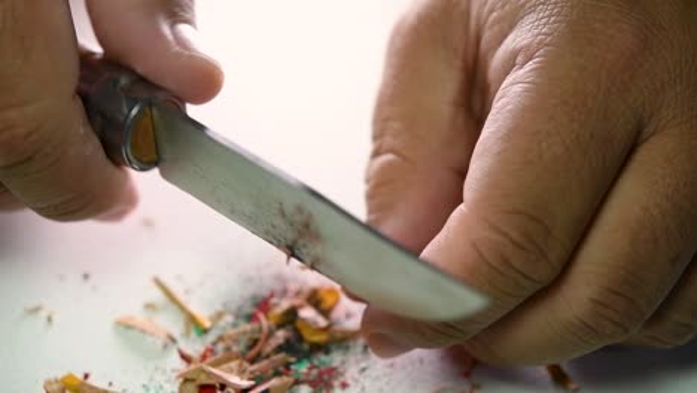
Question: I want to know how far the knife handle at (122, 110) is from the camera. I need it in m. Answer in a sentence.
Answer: The depth is 0.281 m.

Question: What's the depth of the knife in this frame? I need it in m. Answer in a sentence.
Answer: It's about 0.277 m away.

